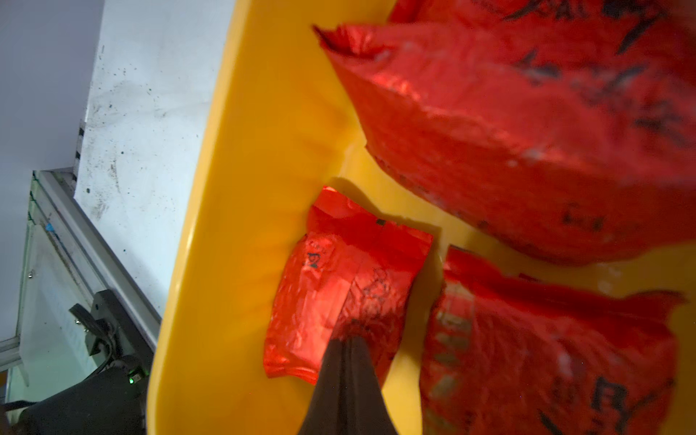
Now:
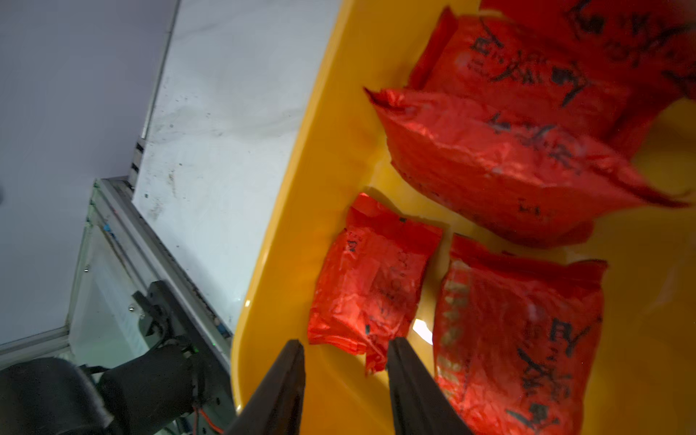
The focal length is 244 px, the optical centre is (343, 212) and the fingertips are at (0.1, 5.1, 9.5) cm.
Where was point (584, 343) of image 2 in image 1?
[645, 415]
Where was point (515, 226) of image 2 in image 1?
[544, 241]
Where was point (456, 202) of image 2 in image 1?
[453, 203]
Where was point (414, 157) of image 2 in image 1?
[391, 135]
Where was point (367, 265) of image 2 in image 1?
[333, 287]
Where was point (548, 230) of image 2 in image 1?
[603, 251]
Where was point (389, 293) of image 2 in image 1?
[364, 323]
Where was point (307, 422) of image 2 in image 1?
out of view
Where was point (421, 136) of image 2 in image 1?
[400, 97]
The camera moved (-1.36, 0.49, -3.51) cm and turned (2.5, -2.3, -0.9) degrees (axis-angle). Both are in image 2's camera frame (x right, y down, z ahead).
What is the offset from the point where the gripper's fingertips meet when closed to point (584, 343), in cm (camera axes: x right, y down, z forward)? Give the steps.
Same point in image 1: (645, 415)
Lens distortion: small
Without the rotation = (645, 415) rotated by (-2.5, 2.3, 0.9) degrees = (681, 451)
Parallax in y = 451 − 343 = 108 px
Pixels from centre = 451 − 212 = 239 px
Depth = (focal length × move down − pixels from centre × move ahead) / parallax = (244 × 0.49 − 239 × (-3.51)) / 108 = (119.56 − (-838.89)) / 108 = 958.45 / 108 = 8.9 cm
Right of the camera ≈ 8.8 cm
Down from the camera ≈ 4.5 cm
From the fingertips = (right, down, depth) − fingertips = (8.8, 4.5, 8.9) − (0.1, 5.1, 9.5) = (8.7, -0.6, -0.6) cm
Between the fingers? no
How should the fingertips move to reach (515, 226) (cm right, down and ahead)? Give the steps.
Same point in image 1: (544, 241)
Lens distortion: small
Without the rotation = (544, 241) rotated by (-2.5, 2.3, 0.9) degrees = (562, 256)
Parallax in x = 562 − 515 = 47 px
Pixels from centre = 562 − 343 = 219 px
Depth = (focal length × move right − pixels from centre × move ahead) / parallax = (244 × (-1.36) − 219 × (-3.51)) / 47 = (-331.84 − (-768.69)) / 47 = 436.85 / 47 = 9.3 cm
Right of the camera = (x − centre x) × depth / focal length = (515 − 343) × 9.3 / 244 = 6.6 cm
Down from the camera = (y − centre y) × depth / focal length = (226 − 212) × 9.3 / 244 = 0.5 cm
From the fingertips = (right, down, depth) − fingertips = (6.6, 0.5, 9.3) − (0.1, 5.1, 9.5) = (6.5, -4.6, -0.2) cm
Between the fingers? no
